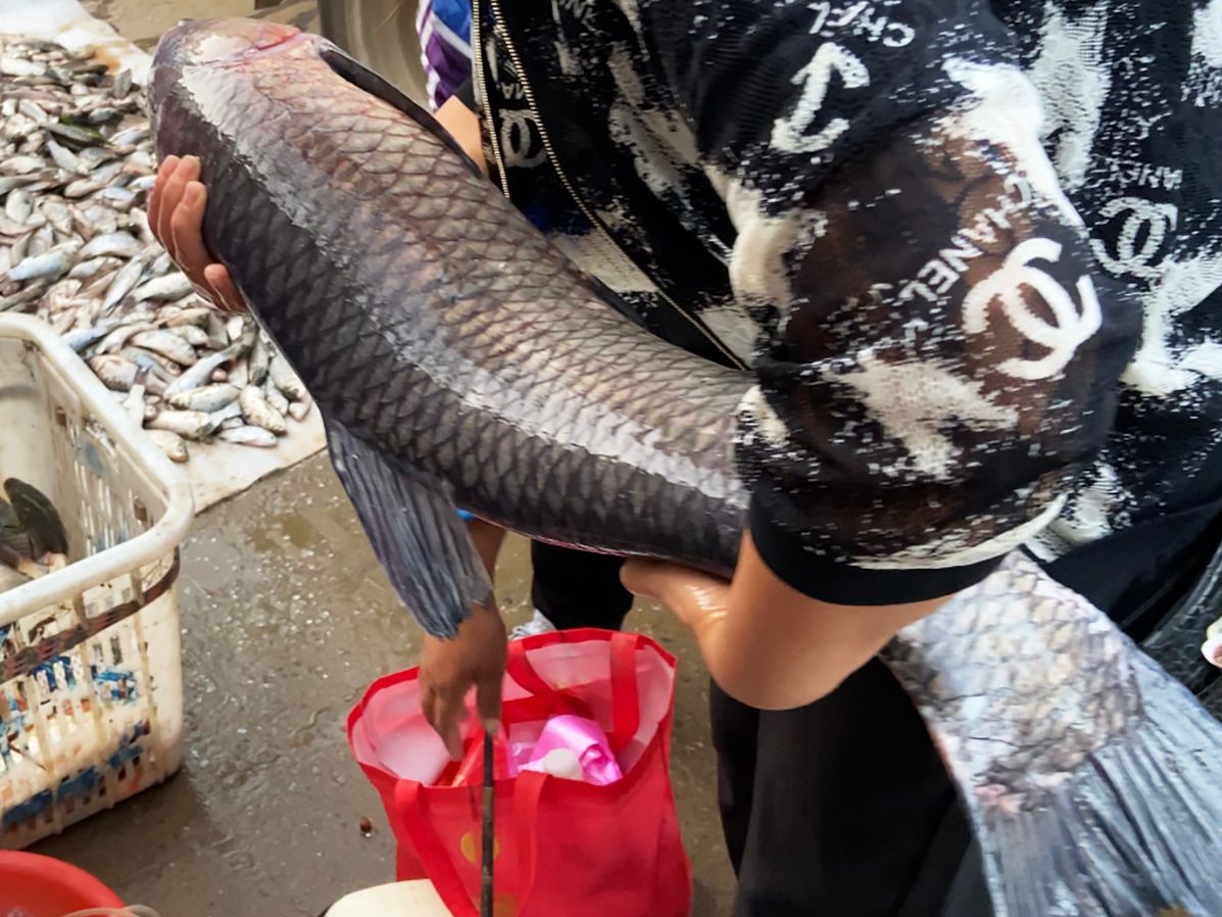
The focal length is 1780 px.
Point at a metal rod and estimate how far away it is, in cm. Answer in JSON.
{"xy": [485, 841], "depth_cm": 152.0}
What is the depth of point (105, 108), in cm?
346.3
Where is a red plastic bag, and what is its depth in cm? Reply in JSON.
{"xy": [543, 813], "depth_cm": 162.1}
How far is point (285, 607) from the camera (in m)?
2.312
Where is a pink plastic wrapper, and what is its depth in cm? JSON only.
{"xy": [570, 752], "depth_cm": 171.1}
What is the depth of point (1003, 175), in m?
0.876
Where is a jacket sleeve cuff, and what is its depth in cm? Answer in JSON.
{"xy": [853, 577], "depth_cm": 96.4}
